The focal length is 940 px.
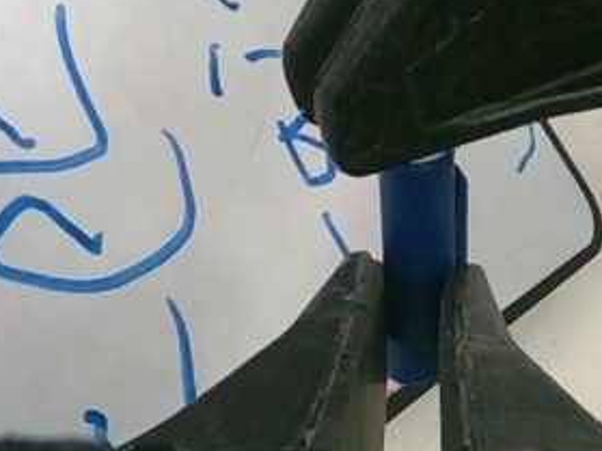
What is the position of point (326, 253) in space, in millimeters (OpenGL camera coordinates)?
(9, -8, -278)

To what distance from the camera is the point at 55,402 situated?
0.21m

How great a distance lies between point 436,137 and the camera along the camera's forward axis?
0.383 feet

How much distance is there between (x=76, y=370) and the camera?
8.52 inches

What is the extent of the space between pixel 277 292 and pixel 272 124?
5.7 cm

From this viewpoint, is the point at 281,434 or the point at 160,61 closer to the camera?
the point at 281,434

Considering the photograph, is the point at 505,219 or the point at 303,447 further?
the point at 505,219

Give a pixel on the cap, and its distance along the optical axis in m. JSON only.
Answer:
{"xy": [421, 229], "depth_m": 0.133}

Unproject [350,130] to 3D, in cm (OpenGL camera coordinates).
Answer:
(0.6, 1.2, -11.5)

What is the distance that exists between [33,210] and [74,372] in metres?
0.04

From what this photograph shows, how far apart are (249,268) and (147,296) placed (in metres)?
0.03

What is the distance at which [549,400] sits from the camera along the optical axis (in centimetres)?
8.7

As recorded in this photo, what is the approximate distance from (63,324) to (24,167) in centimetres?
4.0

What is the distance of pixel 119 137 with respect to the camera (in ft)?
0.83

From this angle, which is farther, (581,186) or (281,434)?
(581,186)

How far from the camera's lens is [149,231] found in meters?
0.24

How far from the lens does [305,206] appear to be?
28.2cm

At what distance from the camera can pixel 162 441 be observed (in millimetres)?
82
